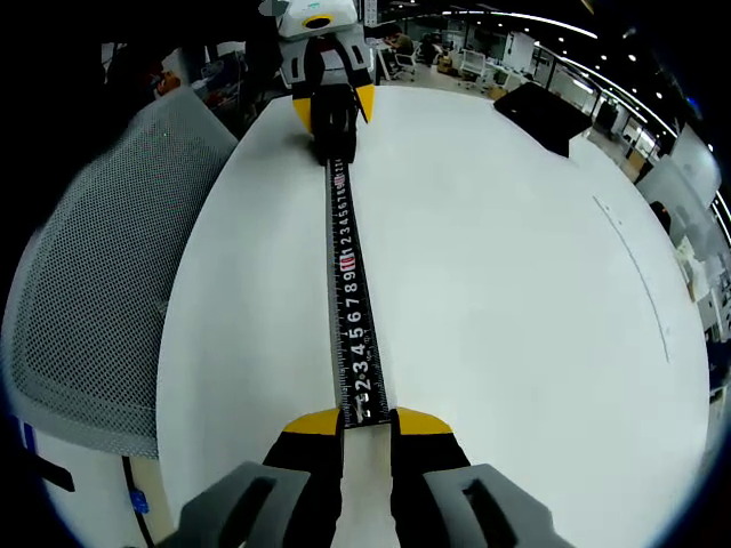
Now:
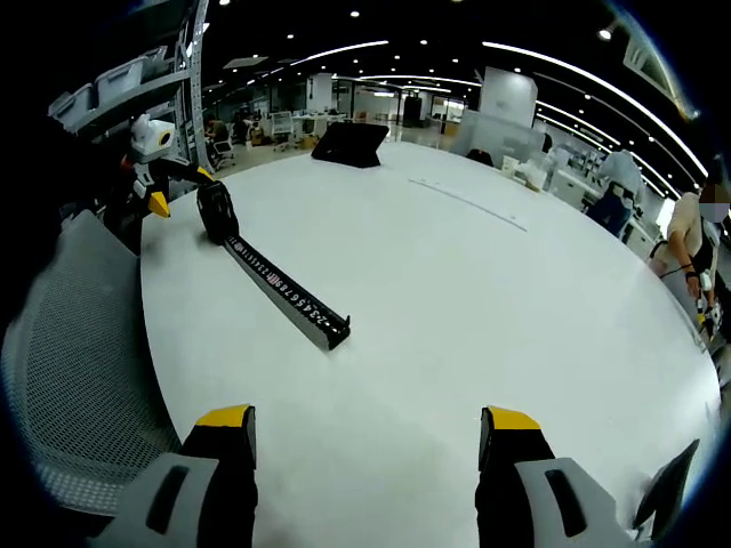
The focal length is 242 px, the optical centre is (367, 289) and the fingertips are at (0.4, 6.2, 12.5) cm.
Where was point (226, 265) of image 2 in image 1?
[314, 192]
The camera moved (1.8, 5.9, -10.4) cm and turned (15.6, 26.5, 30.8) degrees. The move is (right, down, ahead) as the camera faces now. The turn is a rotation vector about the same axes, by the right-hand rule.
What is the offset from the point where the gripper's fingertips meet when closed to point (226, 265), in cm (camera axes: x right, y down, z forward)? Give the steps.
In image 1: (314, 192)
Lens distortion: too large to triangulate
Depth ≈ 26.9 cm
Right of the camera ≈ -17.9 cm
Down from the camera ≈ -3.1 cm
From the fingertips = (right, down, depth) − fingertips = (-17.9, -3.1, 26.9) − (0.4, 6.2, 12.5) = (-18.3, -9.3, 14.4) cm
Would the fingertips close on that exact spot? no
